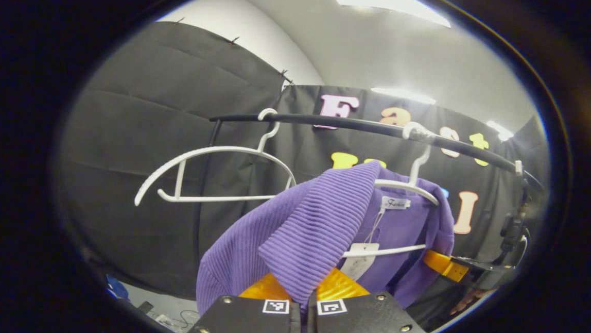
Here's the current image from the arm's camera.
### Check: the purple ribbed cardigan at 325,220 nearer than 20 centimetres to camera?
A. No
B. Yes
B

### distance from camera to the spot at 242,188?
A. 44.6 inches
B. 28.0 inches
A

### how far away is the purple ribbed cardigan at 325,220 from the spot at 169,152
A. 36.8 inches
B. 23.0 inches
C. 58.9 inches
A

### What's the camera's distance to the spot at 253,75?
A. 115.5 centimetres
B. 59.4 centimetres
A

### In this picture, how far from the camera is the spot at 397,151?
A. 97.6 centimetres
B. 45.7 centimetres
A

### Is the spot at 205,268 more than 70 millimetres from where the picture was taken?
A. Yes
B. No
A

